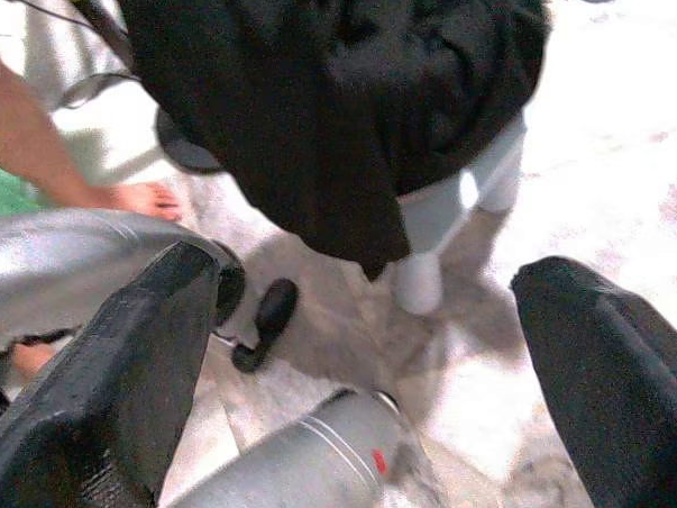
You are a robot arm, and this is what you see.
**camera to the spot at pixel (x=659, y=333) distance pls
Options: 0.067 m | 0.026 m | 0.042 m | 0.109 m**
0.067 m

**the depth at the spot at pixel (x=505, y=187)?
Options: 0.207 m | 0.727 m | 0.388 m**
0.727 m

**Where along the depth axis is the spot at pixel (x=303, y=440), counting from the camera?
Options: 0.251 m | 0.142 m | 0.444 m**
0.251 m

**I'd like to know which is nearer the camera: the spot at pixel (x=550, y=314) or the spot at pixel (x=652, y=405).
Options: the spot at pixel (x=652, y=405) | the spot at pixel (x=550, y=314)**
the spot at pixel (x=652, y=405)

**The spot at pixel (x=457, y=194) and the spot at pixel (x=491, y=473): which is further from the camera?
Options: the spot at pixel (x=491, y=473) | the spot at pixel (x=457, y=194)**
the spot at pixel (x=491, y=473)

